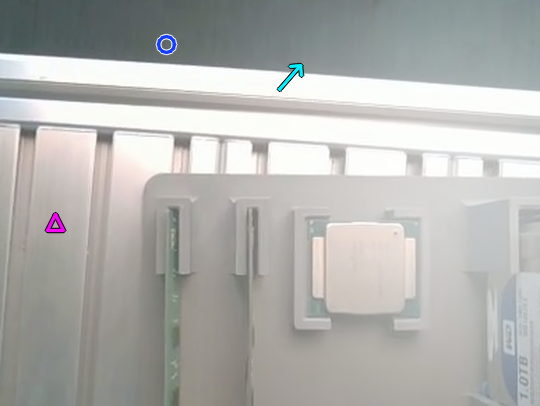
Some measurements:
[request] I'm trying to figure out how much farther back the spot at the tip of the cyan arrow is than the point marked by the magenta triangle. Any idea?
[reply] About 91.4 cm
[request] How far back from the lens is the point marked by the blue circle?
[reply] About 114.9 cm
